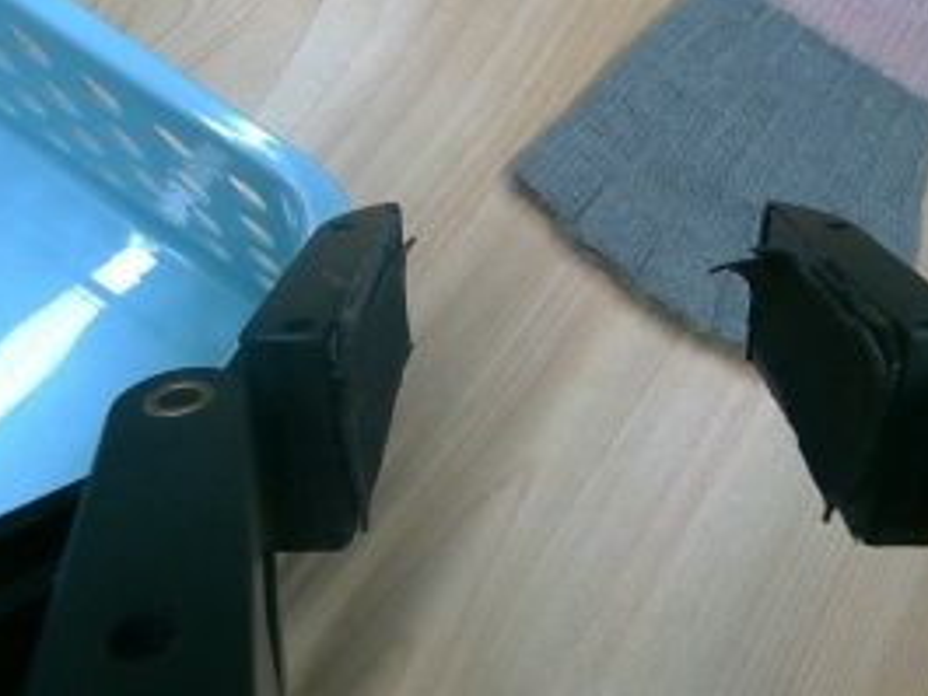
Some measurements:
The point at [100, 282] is 0 millimetres above the table.
